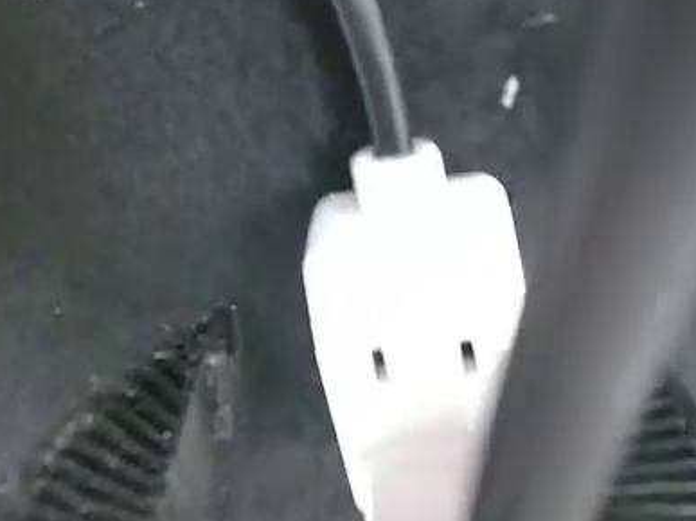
(1) Estimate the camera's range to the point at <398, 257>. Measure in millimeters.
Solution: 108mm
(2) The point at <588, 65> — depth? Measure in millimeters.
Solution: 110mm
(3) Which is the more faraway one, the outlet socket at <405, 272> or the point at <141, 299>?
Solution: The point at <141, 299>
